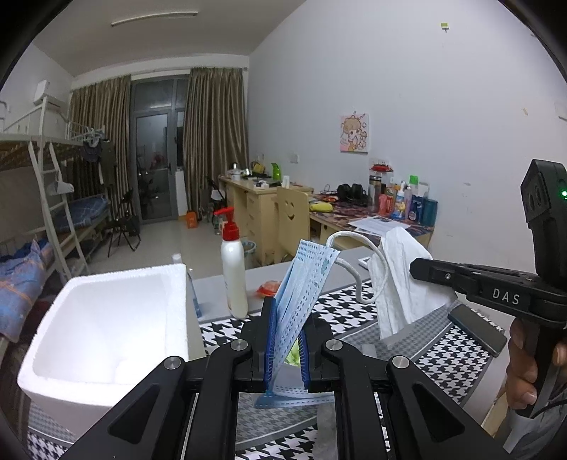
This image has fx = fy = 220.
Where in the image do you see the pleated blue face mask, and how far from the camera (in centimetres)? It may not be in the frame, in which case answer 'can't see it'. x=305, y=280, 10.3 cm
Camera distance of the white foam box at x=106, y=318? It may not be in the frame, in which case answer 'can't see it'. 19.8 cm
